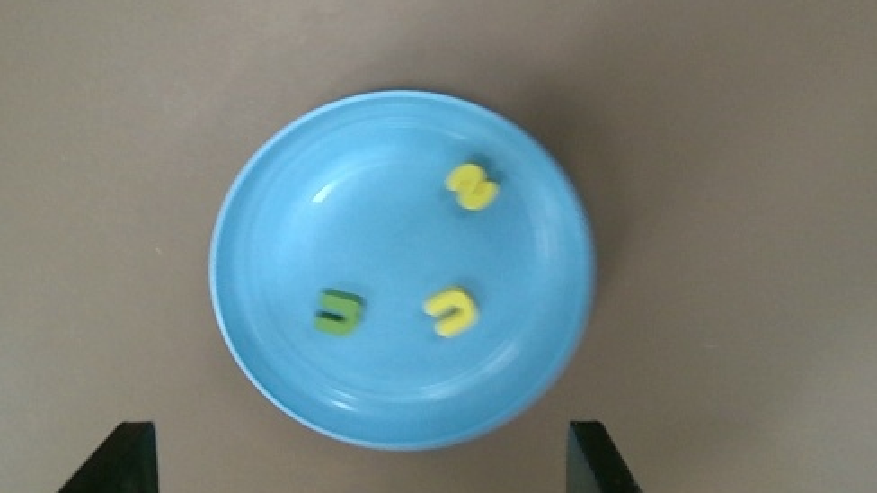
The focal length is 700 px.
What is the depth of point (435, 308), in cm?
38.0
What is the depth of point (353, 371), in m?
0.390
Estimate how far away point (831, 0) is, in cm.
36.3
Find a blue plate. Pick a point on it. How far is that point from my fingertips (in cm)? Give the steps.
Where the fingertips would meet: pixel (364, 436), depth ≈ 16.4 cm
Blue plate: pixel (344, 211), depth ≈ 37.5 cm
Forward = object depth − fingertip depth = 37.5 − 16.4 = 21.1 cm
Right of the fingertips ≈ -2.4 cm
Down from the fingertips ≈ -4.2 cm
Distance = √(forward² + right² + down²) = √(21.1² + (-2.4)² + (-4.2)²) = 21.6 cm
